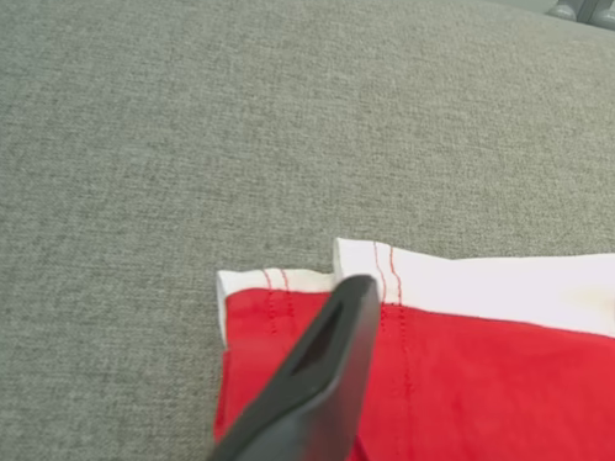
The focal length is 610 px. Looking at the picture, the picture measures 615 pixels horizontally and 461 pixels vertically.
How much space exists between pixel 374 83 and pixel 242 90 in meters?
0.053

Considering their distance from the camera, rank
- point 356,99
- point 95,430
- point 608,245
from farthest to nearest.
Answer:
1. point 356,99
2. point 608,245
3. point 95,430

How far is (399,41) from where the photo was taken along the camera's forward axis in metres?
0.282

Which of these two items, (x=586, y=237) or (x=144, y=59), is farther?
(x=144, y=59)

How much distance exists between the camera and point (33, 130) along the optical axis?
0.215 m

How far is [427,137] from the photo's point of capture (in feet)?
0.765

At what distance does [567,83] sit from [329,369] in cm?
24.4

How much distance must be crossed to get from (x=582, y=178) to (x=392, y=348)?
12.5cm

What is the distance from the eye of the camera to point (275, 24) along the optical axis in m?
0.278

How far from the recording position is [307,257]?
18.9 cm

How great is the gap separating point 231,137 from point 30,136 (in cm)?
5.8

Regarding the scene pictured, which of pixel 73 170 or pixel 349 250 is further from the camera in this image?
pixel 73 170

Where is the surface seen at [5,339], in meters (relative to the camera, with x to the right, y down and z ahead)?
(-0.070, 0.027, 0.166)

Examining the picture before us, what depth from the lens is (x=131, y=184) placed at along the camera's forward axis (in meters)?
0.203

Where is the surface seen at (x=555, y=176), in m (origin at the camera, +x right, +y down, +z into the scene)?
(0.096, -0.022, 0.224)

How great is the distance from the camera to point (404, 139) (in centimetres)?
23.1

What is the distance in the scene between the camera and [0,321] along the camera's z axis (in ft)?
0.557

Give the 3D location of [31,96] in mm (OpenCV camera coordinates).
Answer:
(-85, -42, 225)

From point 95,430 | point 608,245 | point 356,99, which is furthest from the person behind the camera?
point 356,99

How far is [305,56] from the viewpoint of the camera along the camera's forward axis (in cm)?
26.2

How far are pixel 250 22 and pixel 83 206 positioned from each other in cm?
12.0

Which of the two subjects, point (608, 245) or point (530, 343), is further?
point (608, 245)
